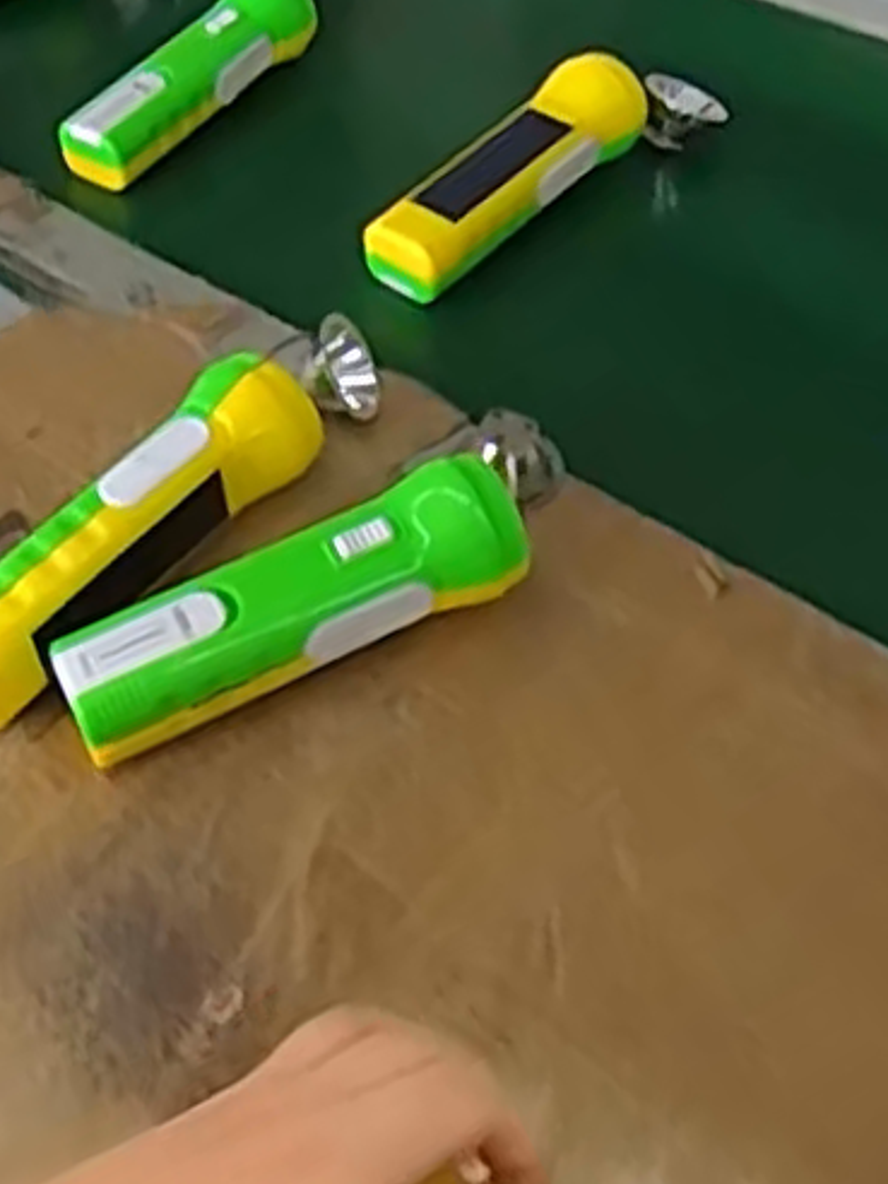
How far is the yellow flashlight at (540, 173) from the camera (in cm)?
70.0
